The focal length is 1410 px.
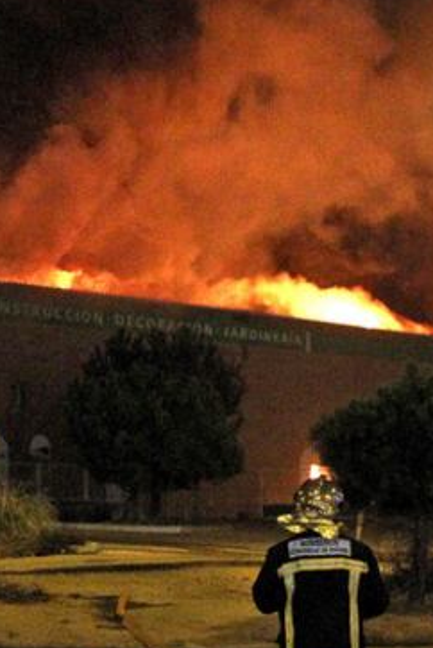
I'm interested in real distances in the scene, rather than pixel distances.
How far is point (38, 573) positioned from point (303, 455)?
37.9 meters

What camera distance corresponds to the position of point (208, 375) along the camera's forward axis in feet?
152

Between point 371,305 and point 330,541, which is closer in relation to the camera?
point 330,541

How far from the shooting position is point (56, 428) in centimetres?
5086

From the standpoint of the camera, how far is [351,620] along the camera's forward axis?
6037mm

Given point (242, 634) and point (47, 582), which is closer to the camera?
point (242, 634)

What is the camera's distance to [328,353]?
5995 cm

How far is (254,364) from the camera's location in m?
56.9

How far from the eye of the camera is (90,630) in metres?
15.1

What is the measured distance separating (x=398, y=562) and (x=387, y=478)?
5.63ft

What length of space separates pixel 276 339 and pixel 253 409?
3.35 m

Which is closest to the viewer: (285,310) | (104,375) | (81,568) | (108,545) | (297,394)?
(81,568)

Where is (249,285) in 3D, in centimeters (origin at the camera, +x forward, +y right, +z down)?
(7098, 166, -193)

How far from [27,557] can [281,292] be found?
153 feet

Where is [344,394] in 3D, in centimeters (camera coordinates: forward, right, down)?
(6009, 544, 301)

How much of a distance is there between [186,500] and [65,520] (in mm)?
9554

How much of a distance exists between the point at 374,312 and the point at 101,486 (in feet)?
76.3

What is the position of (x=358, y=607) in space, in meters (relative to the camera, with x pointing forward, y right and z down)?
(6.11, 0.61, 1.22)

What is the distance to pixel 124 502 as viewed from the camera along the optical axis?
47634 millimetres

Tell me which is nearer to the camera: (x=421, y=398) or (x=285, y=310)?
(x=421, y=398)

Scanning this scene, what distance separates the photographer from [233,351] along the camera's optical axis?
5614 cm

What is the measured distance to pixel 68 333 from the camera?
51576mm

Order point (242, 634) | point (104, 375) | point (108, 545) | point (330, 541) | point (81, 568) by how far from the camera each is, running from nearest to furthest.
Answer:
point (330, 541)
point (242, 634)
point (81, 568)
point (108, 545)
point (104, 375)
